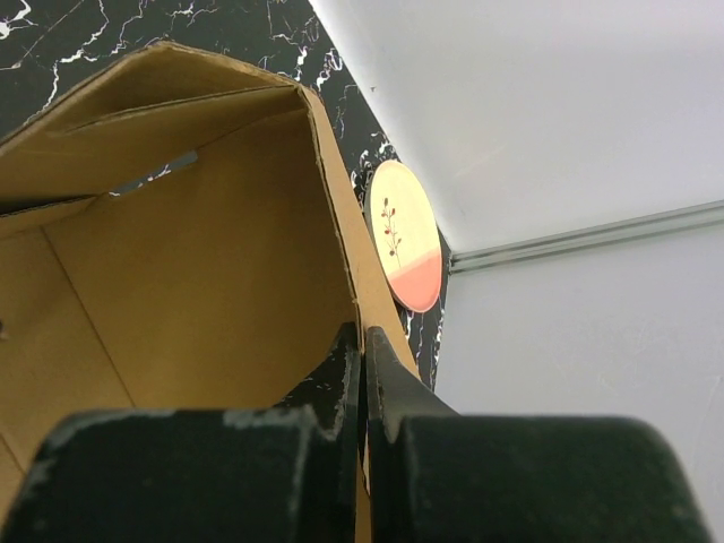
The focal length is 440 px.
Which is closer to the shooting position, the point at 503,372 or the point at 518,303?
the point at 503,372

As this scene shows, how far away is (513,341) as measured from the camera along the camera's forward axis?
681 mm

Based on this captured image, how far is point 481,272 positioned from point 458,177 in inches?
7.52

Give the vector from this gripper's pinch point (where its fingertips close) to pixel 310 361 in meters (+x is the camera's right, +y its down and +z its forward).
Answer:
(-0.021, 0.015, 0.028)

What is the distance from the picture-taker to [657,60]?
0.511m

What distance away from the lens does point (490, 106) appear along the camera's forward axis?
23.64 inches

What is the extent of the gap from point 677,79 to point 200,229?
59.6 cm

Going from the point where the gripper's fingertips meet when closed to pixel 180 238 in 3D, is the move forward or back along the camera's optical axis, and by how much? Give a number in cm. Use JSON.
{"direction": "forward", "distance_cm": 3.7}

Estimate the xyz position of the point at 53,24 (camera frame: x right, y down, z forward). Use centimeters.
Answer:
(-18.3, -14.7, 25.7)

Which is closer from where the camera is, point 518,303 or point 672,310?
point 672,310

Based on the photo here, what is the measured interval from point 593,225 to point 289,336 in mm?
684

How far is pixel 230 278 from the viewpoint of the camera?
0.183m

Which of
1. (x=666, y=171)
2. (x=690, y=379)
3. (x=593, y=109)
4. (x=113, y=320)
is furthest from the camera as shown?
(x=666, y=171)

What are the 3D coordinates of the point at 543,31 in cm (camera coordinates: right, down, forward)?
(20.7, -28.6, 51.2)

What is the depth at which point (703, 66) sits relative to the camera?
0.506 metres

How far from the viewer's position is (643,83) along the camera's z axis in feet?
1.752

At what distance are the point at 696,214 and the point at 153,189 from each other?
2.423ft

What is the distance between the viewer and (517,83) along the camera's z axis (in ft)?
1.858

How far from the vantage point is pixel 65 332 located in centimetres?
20.6

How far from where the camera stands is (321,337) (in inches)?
6.83

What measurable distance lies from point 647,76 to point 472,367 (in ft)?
1.465

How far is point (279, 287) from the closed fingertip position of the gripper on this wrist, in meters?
0.045

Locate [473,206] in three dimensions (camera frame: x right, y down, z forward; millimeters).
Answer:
(180, -118, 746)

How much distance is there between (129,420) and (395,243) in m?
0.545

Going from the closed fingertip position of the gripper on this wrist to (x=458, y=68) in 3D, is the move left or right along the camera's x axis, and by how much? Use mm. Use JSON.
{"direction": "right", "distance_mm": 121}

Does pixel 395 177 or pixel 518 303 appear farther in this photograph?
pixel 518 303

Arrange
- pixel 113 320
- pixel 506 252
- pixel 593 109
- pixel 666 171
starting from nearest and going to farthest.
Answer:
1. pixel 113 320
2. pixel 593 109
3. pixel 666 171
4. pixel 506 252
